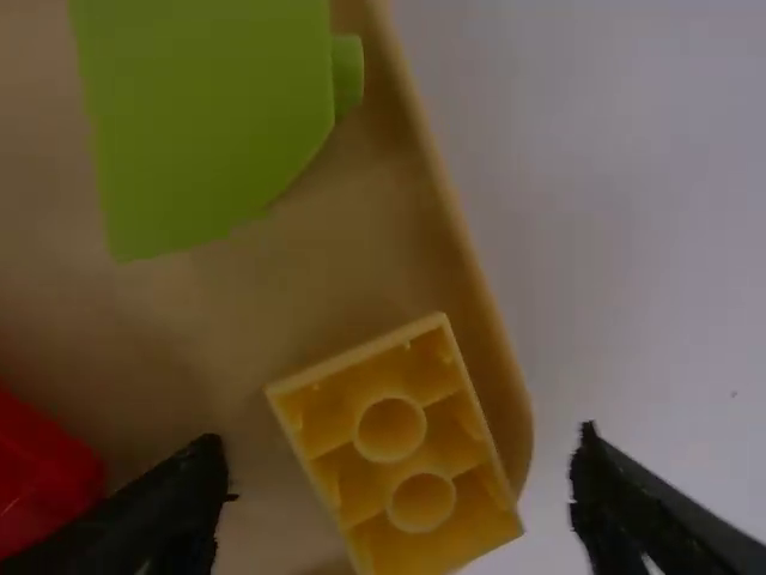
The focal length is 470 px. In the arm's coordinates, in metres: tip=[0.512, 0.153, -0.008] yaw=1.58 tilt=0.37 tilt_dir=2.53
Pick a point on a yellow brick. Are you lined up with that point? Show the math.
Yellow brick: at (421, 501)
Going straight down, the gripper lands at: (395, 461)
Offset right in the picture ≈ 0.003 m
Offset up in the picture ≈ -0.004 m
Picture right, in the arm's axes = (cos(yaw), sin(yaw)) = (cos(1.58), sin(1.58)) = (-0.009, 1.000)
Picture up, in the arm's axes = (-sin(yaw), cos(yaw)) = (-1.000, -0.009)
Move = offset right * picture right + offset up * picture up = 0.003 * (-0.009, 1.000) + (-0.004) * (-1.000, -0.009) = (0.004, 0.003) m
Goal = tip + move = (0.512, 0.153) + (0.004, 0.003) = (0.516, 0.156) m
Length of the move = sqrt(0.004^2 + 0.003^2) = 0.005 m
Lined up (within 0.02 m)? 0.005 < 0.02, so yes
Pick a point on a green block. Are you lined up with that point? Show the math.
Green block: at (217, 120)
Going straight down, the gripper lands at: (395, 461)
Offset right in the picture ≈ -0.026 m
Offset up in the picture ≈ 0.060 m
Picture right, in the arm's axes = (cos(yaw), sin(yaw)) = (cos(1.58), sin(1.58)) = (-0.009, 1.000)
Picture up, in the arm's axes = (-sin(yaw), cos(yaw)) = (-1.000, -0.009)
Move = offset right * picture right + offset up * picture up = -0.026 * (-0.009, 1.000) + 0.060 * (-1.000, -0.009) = (-0.060, -0.027) m
Goal = tip + move = (0.512, 0.153) + (-0.060, -0.027) = (0.452, 0.126) m
Length of the move = sqrt((-0.060)^2 + (-0.027)^2) = 0.066 m
Lined up (within 0.02 m)? 0.066 >= 0.02, so no
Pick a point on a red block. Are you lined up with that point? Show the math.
Red block: at (42, 468)
Going straight down, the gripper lands at: (395, 461)
Offset right in the picture ≈ -0.059 m
Offset up in the picture ≈ 0.010 m
Picture right, in the arm's axes = (cos(yaw), sin(yaw)) = (cos(1.58), sin(1.58)) = (-0.009, 1.000)
Picture up, in the arm's axes = (-sin(yaw), cos(yaw)) = (-1.000, -0.009)
Move = offset right * picture right + offset up * picture up = -0.059 * (-0.009, 1.000) + 0.010 * (-1.000, -0.009) = (-0.009, -0.059) m
Goal = tip + move = (0.512, 0.153) + (-0.009, -0.059) = (0.503, 0.094) m
Length of the move = sqrt((-0.009)^2 + (-0.059)^2) = 0.060 m
Lined up (within 0.02 m)? 0.060 >= 0.02, so no
